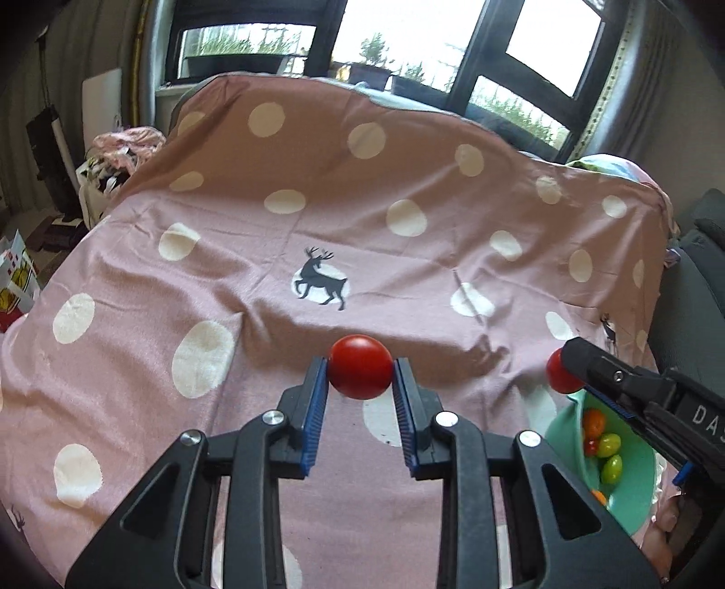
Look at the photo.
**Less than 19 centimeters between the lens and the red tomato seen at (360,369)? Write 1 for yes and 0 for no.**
1

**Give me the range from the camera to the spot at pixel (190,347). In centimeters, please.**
20.7 centimeters.

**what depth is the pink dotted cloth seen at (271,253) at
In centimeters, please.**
33.4 centimeters.

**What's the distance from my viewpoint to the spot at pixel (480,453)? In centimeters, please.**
6.2 centimeters.

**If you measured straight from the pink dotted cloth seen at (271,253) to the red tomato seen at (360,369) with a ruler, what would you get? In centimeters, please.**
26.6 centimeters.

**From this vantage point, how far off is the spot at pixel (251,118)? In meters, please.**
0.396 meters.

